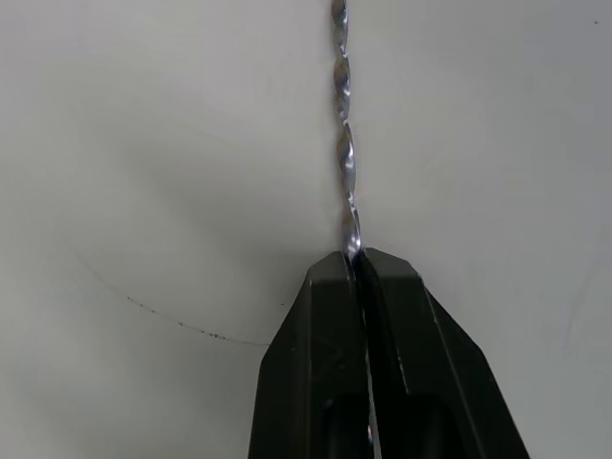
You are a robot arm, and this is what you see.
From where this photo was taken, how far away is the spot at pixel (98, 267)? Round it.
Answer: Roughly 0.11 m from the viewpoint.
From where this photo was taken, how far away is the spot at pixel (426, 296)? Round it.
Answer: Roughly 0.07 m from the viewpoint.
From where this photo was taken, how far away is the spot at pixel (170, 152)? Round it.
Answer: Roughly 0.11 m from the viewpoint.
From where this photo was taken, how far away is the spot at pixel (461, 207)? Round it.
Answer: Roughly 0.10 m from the viewpoint.
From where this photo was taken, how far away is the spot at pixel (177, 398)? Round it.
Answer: Roughly 0.09 m from the viewpoint.
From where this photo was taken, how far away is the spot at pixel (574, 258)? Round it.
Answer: Roughly 0.09 m from the viewpoint.
